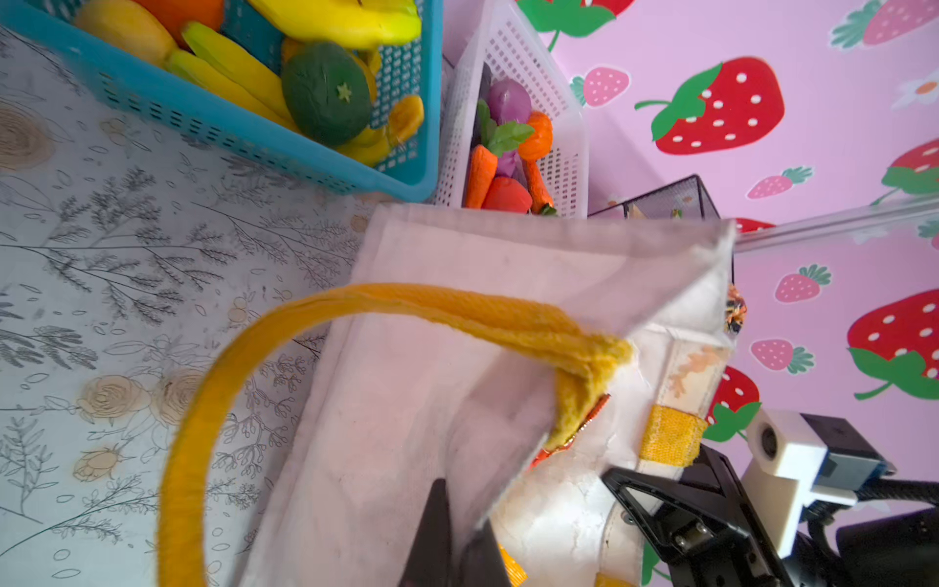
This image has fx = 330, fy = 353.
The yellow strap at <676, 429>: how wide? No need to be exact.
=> 4 cm
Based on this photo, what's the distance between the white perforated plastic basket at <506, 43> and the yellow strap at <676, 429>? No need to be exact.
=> 49 cm
